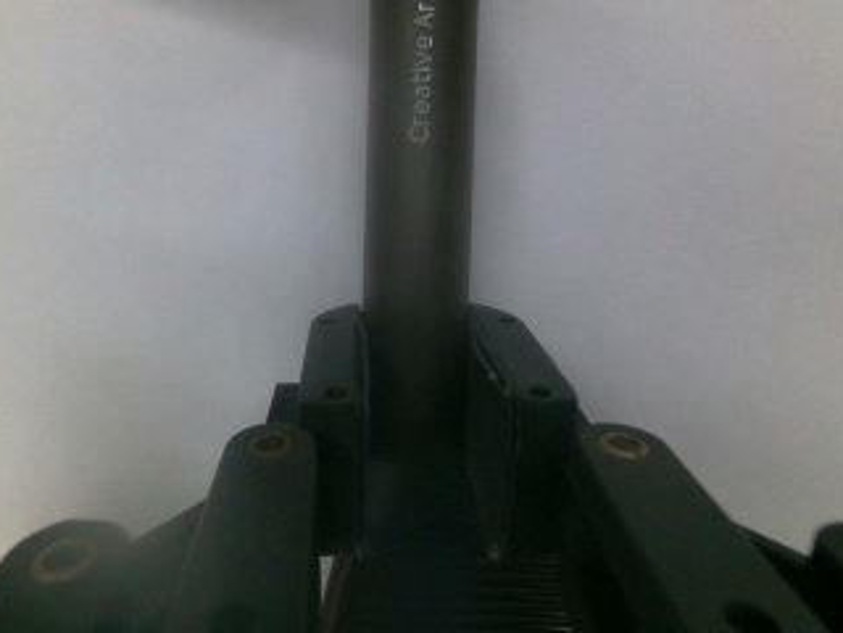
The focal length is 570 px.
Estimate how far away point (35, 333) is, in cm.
12.2
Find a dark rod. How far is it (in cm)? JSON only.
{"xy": [425, 30], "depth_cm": 7.7}
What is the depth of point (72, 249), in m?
0.12
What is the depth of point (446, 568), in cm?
8.6
